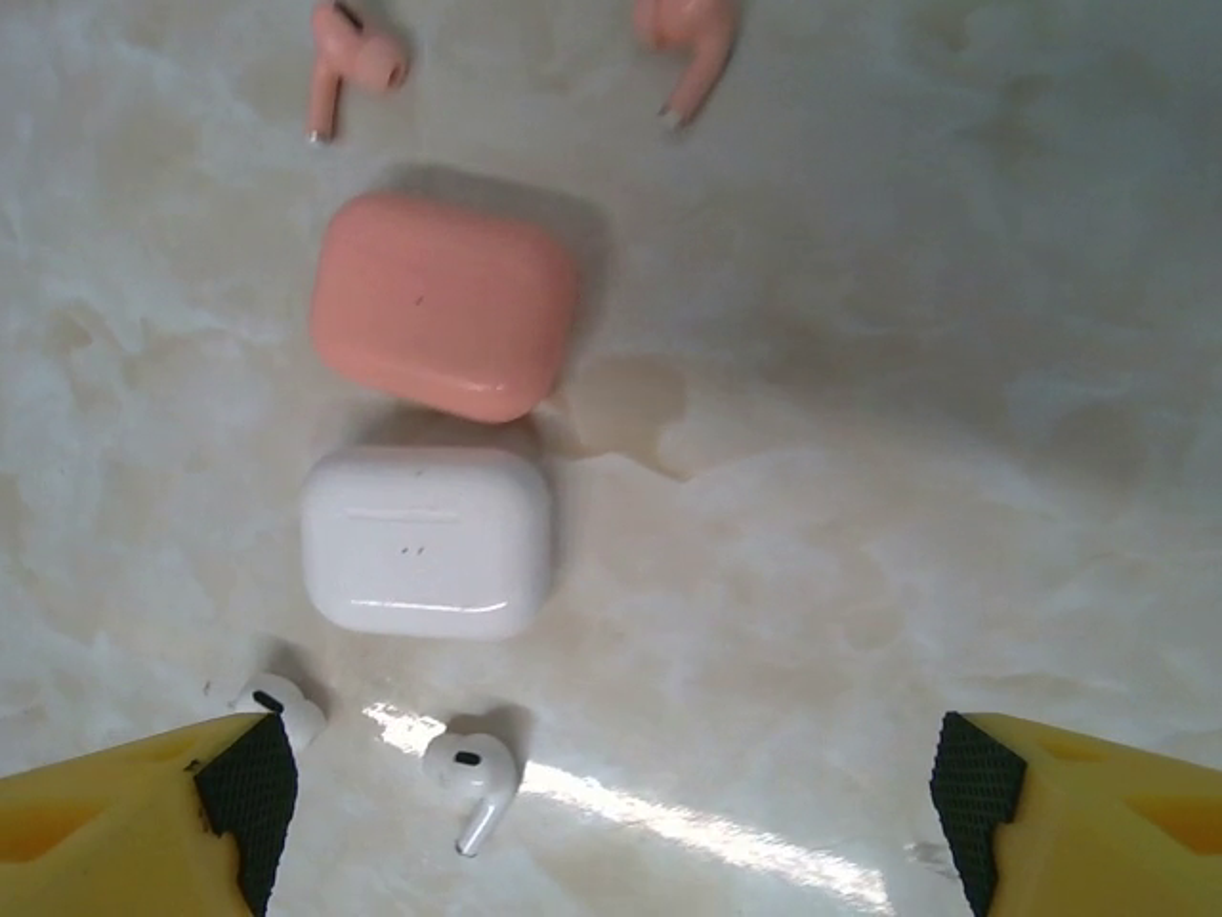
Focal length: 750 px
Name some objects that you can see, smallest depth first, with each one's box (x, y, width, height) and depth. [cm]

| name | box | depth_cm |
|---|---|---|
| pink earbud case | [311, 193, 268, 229] | 16.1 |
| white earbud case | [302, 447, 250, 193] | 16.9 |
| pink wireless earbud | [307, 2, 102, 141] | 17.1 |
| white wireless earbud | [422, 734, 97, 124] | 17.5 |
| white wireless earbud | [233, 672, 94, 83] | 19.0 |

